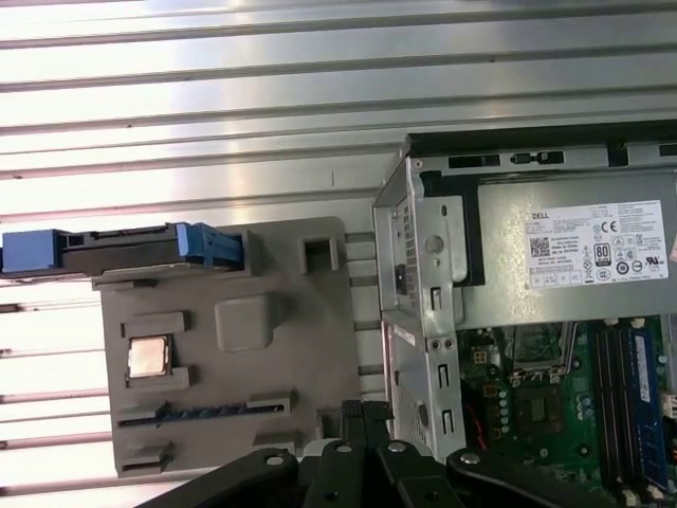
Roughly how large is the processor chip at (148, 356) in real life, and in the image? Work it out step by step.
True size ~ 3.3 cm
Endpoints: (148, 337), (148, 376)
Size in the image = 376 - 337 = 39 px
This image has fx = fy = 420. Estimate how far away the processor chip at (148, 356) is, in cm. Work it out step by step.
Distance from the camera = focal length * true size / size in the image = 420 * 3.3 / 39 = 35.5 cm
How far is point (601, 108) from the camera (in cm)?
39.1
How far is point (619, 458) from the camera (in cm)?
35.2
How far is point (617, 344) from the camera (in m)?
0.36
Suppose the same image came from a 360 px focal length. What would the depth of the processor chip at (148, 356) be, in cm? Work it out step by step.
Distance from the camera = focal length * true size / size in the image = 360 * 3.3 / 39 = 30.5 cm
